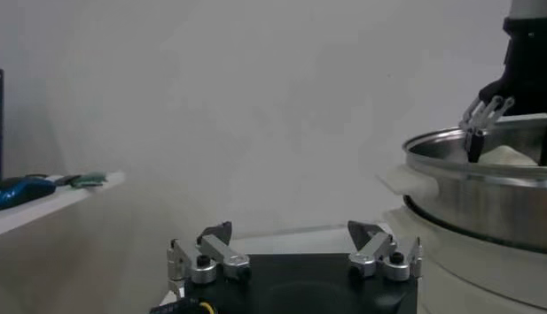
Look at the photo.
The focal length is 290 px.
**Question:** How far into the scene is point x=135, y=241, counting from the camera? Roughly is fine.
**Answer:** About 72 cm

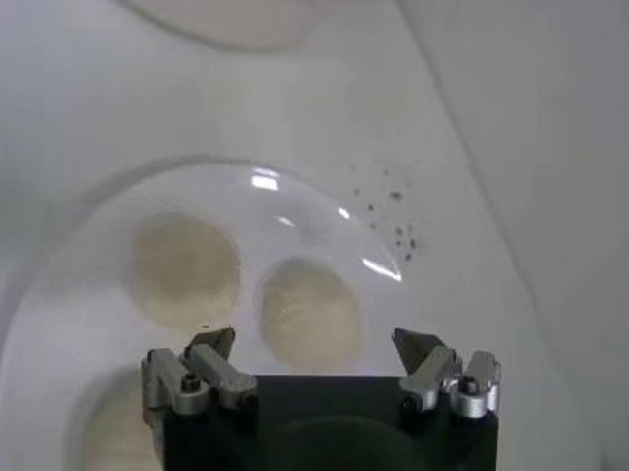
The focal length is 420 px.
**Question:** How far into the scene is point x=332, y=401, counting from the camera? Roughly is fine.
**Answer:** About 15 cm

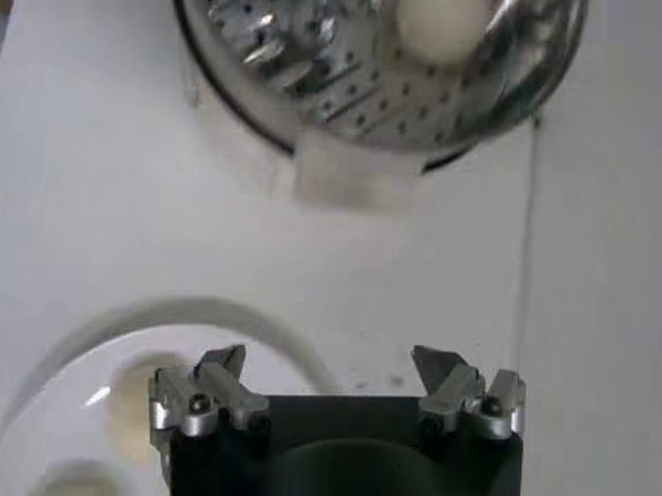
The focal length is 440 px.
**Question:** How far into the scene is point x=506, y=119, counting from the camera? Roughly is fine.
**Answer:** About 30 cm

